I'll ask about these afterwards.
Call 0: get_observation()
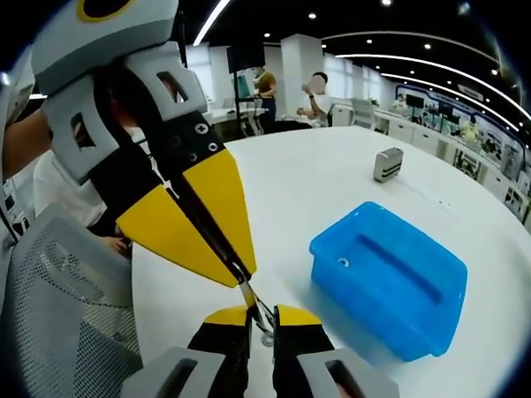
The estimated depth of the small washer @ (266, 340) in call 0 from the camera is 5.2 in.
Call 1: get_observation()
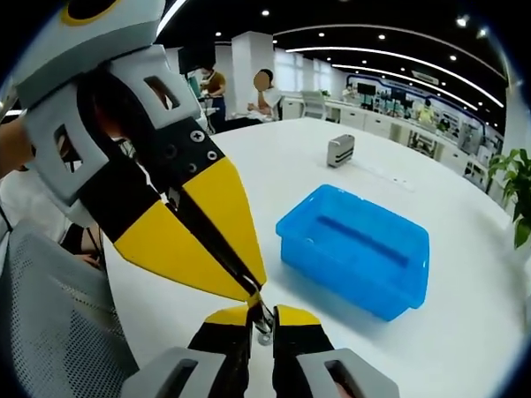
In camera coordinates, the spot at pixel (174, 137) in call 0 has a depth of 2.6 in.
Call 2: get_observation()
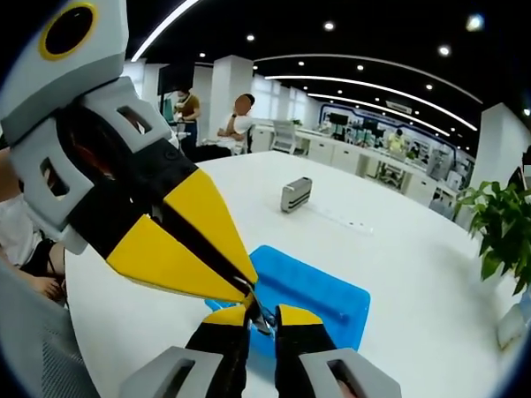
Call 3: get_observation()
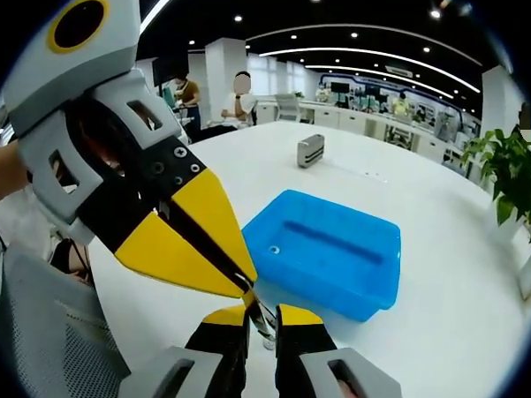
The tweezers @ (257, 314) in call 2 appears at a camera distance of 3.2 in.
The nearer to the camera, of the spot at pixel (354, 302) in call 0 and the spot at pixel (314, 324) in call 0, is the spot at pixel (314, 324) in call 0.
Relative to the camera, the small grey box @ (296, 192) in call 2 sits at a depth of 18.0 in.
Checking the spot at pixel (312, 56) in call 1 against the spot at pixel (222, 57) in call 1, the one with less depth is the spot at pixel (222, 57) in call 1.
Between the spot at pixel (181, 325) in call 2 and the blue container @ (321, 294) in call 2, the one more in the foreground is the spot at pixel (181, 325) in call 2.
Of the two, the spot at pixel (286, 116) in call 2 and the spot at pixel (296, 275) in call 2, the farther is the spot at pixel (286, 116) in call 2.
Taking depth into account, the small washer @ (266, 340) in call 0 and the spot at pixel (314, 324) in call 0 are 3.7 in apart.
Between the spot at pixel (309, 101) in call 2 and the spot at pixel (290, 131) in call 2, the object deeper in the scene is the spot at pixel (309, 101) in call 2.
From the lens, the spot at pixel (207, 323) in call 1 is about 2.7 in away.
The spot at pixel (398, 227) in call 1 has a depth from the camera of 7.7 in.
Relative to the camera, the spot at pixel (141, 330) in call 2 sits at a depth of 5.9 in.
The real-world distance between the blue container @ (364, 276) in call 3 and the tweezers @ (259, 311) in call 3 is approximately 6.7 in.
